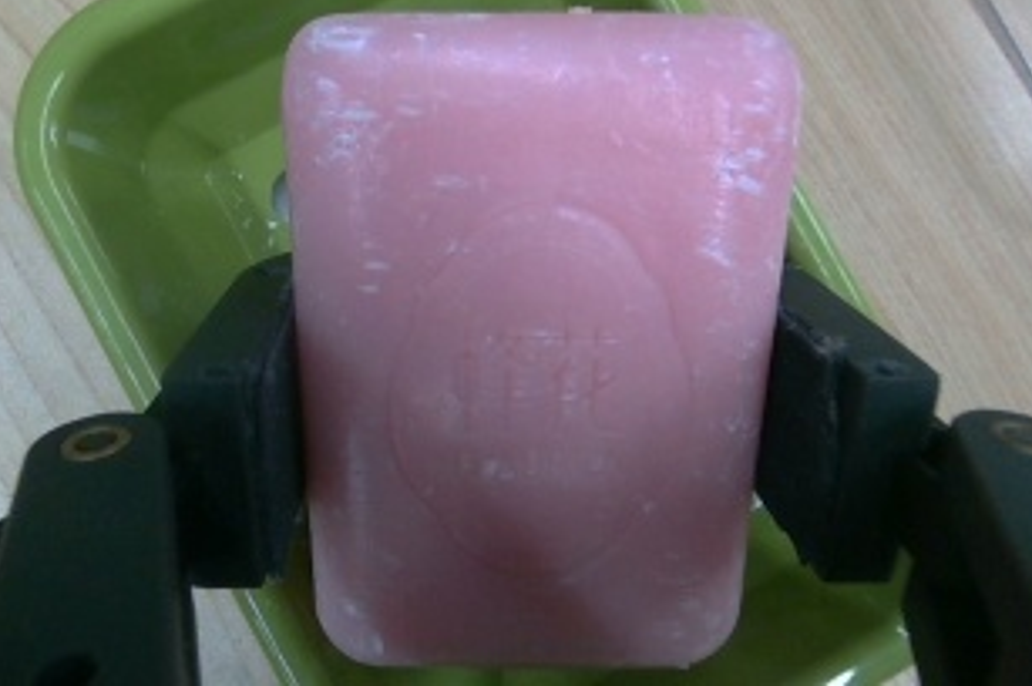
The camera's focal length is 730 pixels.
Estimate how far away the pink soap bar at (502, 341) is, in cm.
7.4
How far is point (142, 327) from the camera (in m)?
0.091
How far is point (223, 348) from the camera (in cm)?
7.1
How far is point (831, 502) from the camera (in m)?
0.072
